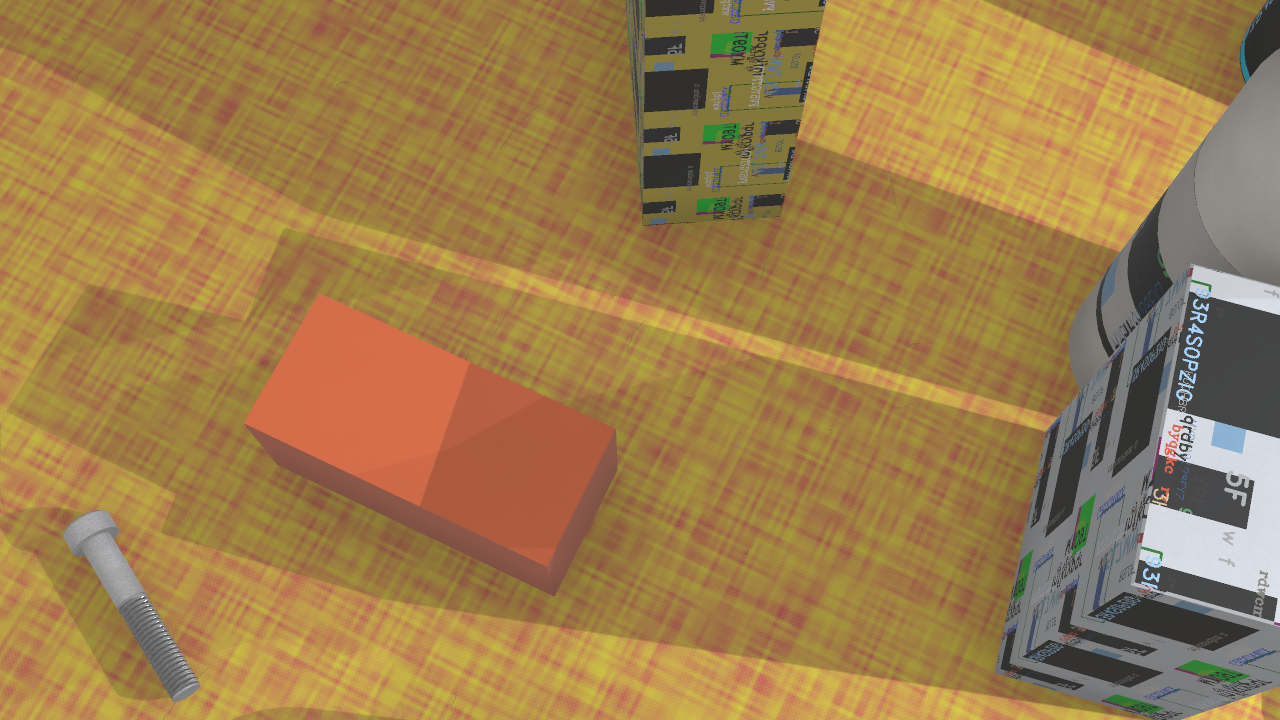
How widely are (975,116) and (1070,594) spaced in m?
0.248

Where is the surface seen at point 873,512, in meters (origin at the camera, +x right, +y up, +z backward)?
(0.092, -0.060, -0.606)

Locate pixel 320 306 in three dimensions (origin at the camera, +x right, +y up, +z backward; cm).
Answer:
(-11.9, 2.0, -57.4)

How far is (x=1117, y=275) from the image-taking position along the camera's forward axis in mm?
567

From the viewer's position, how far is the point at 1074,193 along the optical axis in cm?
65.2

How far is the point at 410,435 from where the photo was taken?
0.558 m

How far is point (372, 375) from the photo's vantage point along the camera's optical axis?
0.566 m

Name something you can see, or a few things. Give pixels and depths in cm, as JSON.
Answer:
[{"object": "bolt", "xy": [131, 600], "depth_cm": 58.0}]

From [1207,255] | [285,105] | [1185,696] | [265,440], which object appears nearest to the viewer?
[1207,255]

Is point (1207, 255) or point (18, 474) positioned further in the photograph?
point (18, 474)

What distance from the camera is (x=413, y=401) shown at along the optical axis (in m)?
0.562

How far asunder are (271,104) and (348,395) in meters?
0.168

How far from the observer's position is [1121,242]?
25.39 inches

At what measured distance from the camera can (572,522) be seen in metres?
0.556

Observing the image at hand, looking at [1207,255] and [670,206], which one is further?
[670,206]

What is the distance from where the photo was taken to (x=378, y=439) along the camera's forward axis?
55.7 cm

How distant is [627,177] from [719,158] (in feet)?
0.234

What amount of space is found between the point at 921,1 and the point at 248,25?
296 mm
